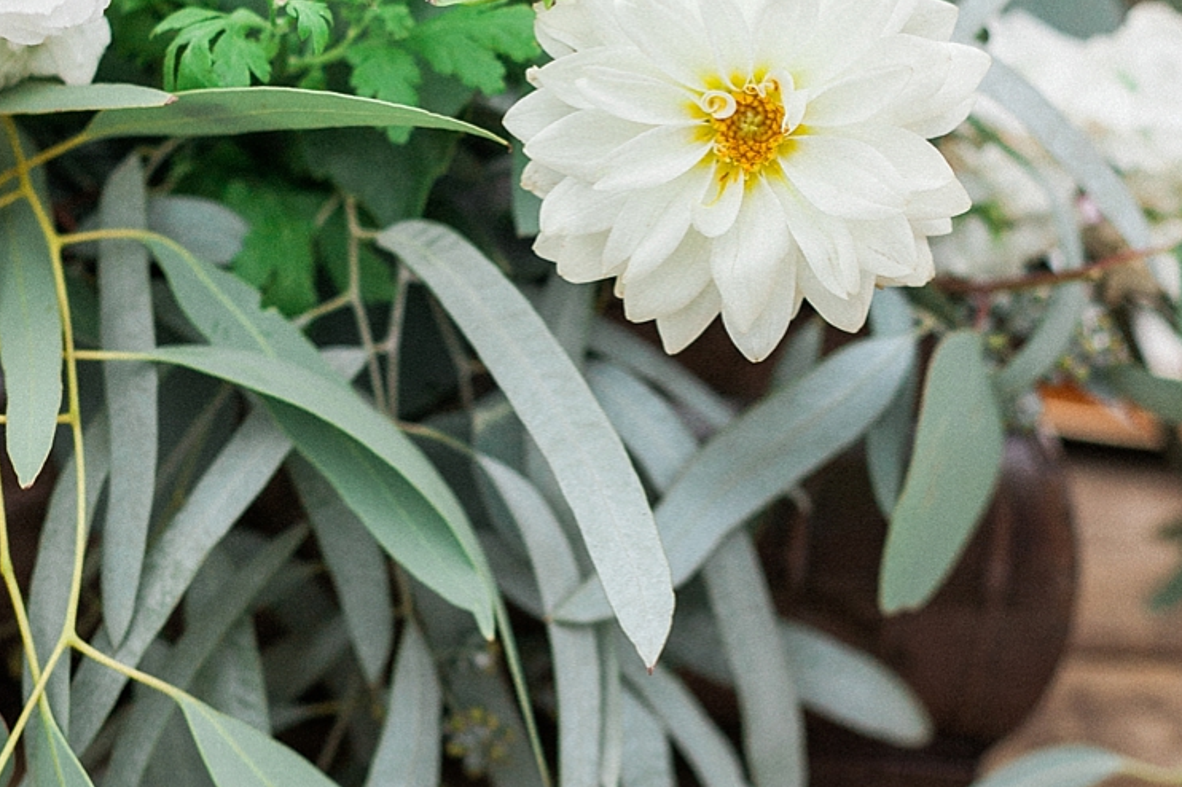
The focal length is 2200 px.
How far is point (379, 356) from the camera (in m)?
0.567
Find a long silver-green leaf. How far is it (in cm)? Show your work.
Position in the image: (553, 422)
Opposite edges: (419, 217), (668, 631)
Span in the image = sqrt((668 - 419)^2 + (631 - 217)^2) = 483 px
Real span ≈ 10.4 cm
Depth = focal length * real span / span in the image = 2200 * 10.4 / 483 = 47.4 cm
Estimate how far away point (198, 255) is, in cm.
53.1
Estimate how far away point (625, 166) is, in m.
0.445
